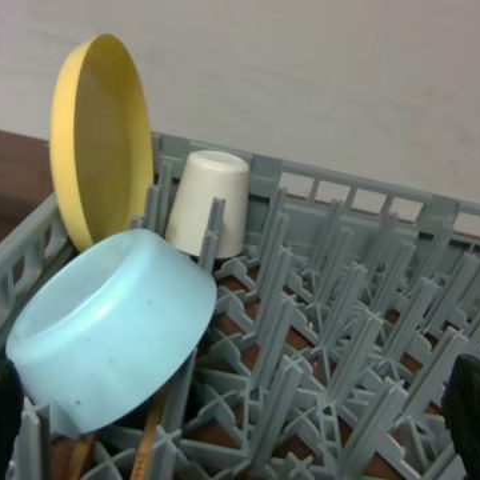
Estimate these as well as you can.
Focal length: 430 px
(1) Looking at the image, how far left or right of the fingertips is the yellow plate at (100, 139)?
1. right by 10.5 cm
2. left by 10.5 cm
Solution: 2. left by 10.5 cm
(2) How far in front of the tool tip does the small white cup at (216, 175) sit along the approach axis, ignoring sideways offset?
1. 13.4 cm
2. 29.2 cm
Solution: 2. 29.2 cm
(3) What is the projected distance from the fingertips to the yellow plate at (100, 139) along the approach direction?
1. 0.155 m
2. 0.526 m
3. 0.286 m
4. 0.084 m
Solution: 3. 0.286 m
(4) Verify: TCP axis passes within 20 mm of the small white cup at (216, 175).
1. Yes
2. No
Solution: 2. No
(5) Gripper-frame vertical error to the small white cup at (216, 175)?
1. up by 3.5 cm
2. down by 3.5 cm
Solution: 2. down by 3.5 cm
